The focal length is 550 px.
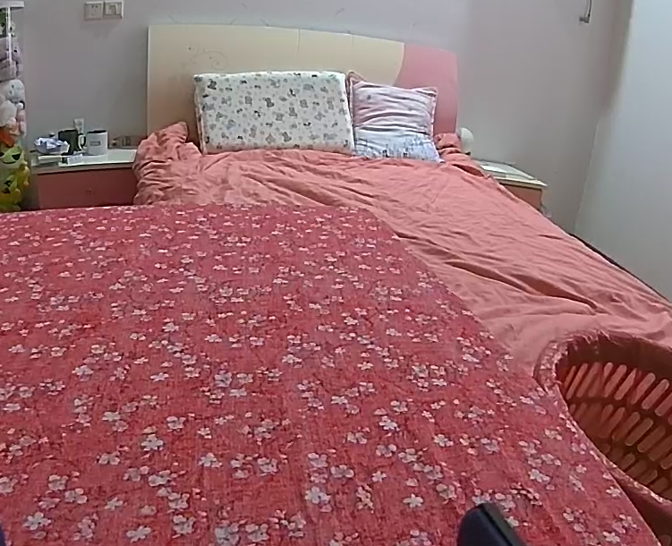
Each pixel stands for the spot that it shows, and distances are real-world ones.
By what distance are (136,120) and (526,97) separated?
206.7cm

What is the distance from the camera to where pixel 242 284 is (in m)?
0.488

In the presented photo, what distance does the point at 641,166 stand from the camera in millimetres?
2813

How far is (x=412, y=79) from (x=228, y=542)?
2.608 m

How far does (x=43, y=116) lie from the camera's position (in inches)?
85.27

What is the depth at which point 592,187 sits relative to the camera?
3183 millimetres

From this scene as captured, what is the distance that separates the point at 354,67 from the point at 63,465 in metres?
2.462

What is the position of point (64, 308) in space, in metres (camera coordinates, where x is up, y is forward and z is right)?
(-0.024, 0.408, -0.218)

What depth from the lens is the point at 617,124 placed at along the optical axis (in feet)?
9.695

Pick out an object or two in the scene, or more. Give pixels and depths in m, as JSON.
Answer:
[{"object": "worktop", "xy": [77, 408], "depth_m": 0.298}]

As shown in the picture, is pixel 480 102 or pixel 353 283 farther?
pixel 480 102

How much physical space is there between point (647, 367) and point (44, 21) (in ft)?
8.152

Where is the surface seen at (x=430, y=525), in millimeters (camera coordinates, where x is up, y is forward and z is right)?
(-126, 258, 52)

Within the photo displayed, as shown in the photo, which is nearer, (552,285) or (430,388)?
(430,388)

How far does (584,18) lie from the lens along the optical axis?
2.798 meters

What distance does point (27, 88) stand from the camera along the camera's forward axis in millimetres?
2092

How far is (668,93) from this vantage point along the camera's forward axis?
2.561 metres

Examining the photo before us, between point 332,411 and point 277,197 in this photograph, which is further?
point 277,197
